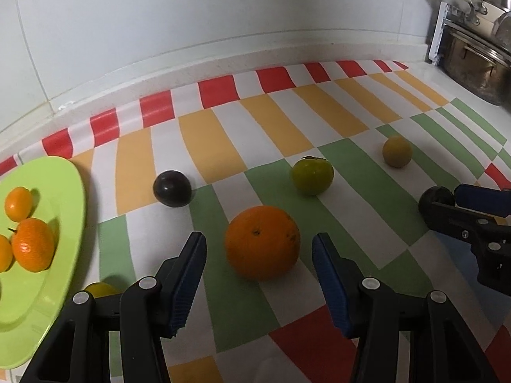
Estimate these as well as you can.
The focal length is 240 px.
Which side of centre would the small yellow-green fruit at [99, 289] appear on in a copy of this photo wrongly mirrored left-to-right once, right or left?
right
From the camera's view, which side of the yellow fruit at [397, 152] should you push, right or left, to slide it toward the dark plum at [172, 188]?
right
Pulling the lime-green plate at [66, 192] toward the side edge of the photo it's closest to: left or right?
left
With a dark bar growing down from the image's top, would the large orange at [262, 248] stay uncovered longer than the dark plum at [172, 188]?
yes
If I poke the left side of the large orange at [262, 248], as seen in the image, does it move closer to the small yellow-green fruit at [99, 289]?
no
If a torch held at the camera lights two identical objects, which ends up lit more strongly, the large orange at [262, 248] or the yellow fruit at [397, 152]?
the large orange
